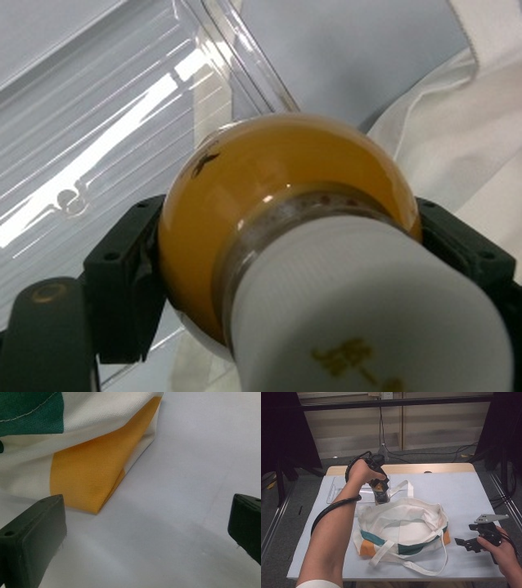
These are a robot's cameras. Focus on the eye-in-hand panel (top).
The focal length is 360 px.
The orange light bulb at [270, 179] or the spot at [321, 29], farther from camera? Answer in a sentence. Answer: Between the orange light bulb at [270, 179] and the spot at [321, 29], the object deeper in the scene is the spot at [321, 29].
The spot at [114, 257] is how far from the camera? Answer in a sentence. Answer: Judging by eye, the spot at [114, 257] is 7.4 centimeters from the camera.
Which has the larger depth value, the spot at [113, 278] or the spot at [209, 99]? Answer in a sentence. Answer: In this photo, of the spot at [113, 278] and the spot at [209, 99], the more distant one is the spot at [209, 99].
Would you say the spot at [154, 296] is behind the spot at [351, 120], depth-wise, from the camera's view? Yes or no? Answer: no
